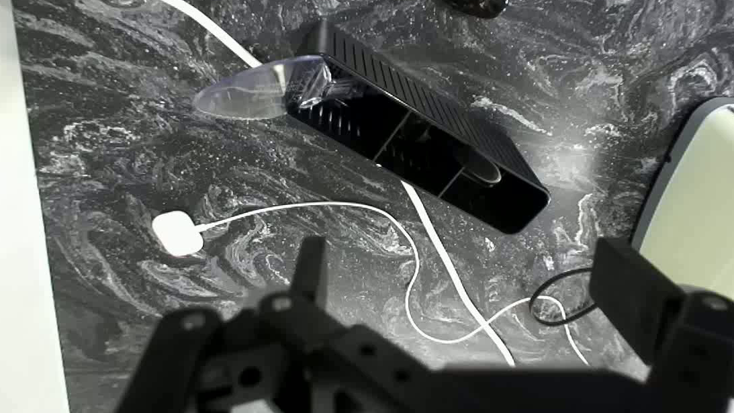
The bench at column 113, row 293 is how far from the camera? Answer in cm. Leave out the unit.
67.4
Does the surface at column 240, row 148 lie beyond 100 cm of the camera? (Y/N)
N
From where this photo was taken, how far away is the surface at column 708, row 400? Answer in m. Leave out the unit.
0.079
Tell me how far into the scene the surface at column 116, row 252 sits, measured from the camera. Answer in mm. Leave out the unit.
631
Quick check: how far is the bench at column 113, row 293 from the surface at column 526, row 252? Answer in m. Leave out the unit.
0.557
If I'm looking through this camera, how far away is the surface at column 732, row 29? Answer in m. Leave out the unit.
0.481
